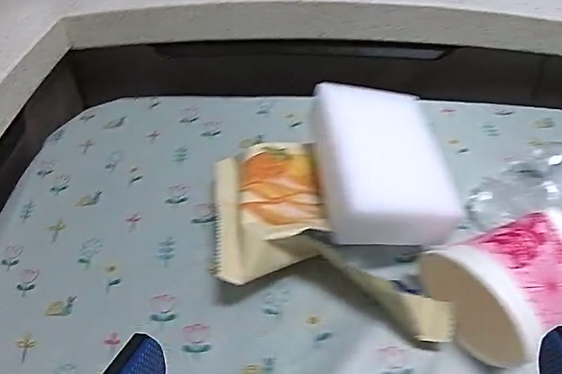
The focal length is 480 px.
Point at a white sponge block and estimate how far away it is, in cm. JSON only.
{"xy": [387, 186], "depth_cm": 25.2}
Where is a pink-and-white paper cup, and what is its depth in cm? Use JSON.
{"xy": [513, 281], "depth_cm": 22.2}
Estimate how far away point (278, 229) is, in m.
0.260
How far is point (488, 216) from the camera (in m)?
0.319
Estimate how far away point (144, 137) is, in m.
0.380
